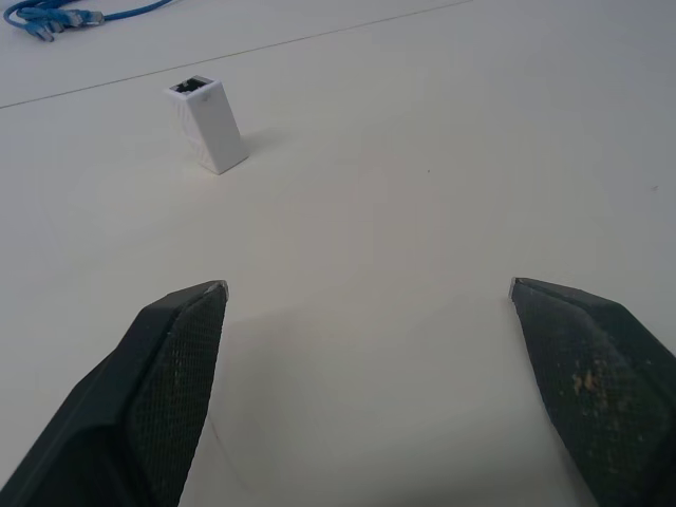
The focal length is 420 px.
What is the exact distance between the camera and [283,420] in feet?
0.305

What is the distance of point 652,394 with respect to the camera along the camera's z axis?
5.8cm

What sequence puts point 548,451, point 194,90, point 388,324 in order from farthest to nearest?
point 194,90, point 388,324, point 548,451

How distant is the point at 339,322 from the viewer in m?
0.111

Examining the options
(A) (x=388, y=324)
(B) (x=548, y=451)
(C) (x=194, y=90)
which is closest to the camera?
(B) (x=548, y=451)

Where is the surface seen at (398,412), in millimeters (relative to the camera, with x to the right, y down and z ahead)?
(14, 35, 94)

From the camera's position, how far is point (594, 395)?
68 millimetres

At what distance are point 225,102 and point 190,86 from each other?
19mm

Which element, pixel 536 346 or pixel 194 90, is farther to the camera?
pixel 194 90

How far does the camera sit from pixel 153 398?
0.062 metres

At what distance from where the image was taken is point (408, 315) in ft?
0.362

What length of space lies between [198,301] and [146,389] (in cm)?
2.6

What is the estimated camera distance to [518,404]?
3.58 inches

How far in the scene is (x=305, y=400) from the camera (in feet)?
0.316

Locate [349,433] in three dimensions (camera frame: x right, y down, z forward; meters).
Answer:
(0.002, 0.039, 0.091)

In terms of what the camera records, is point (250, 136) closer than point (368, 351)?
No

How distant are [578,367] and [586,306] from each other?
0.035ft

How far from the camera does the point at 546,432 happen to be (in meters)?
0.087

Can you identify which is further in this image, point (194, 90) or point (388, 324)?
point (194, 90)

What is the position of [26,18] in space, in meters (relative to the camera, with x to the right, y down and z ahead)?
(-0.321, -0.246, 0.424)

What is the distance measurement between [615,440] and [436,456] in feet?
0.113

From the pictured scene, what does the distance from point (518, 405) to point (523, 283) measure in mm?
27
